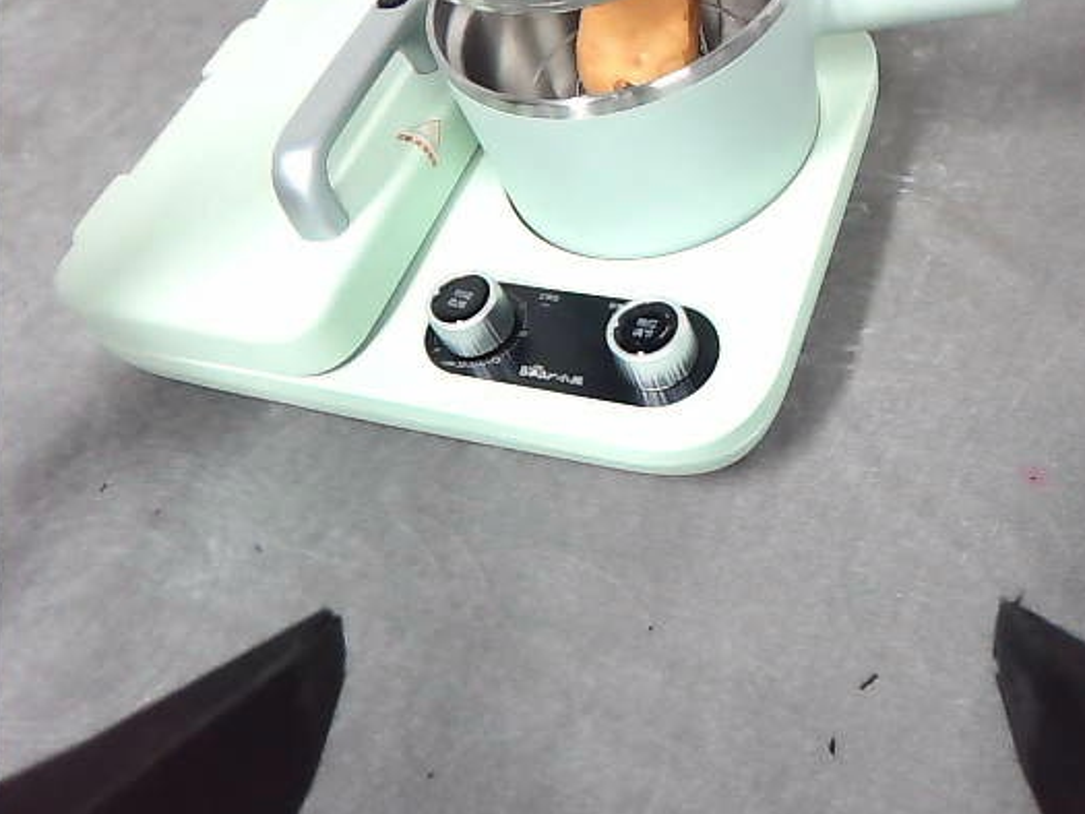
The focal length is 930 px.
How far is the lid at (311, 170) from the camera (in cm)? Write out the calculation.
Real span ≈ 18.3 cm
Opposite edges: (161, 356), (408, 51)
Span in the image = √((408 - 161)² + (356 - 51)²) = 392 px
Depth = focal length × real span / span in the image = 930 × 18.3 / 392 = 43.4 cm
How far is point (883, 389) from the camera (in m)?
0.41
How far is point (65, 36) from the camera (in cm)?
74.9
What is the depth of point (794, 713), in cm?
34.4
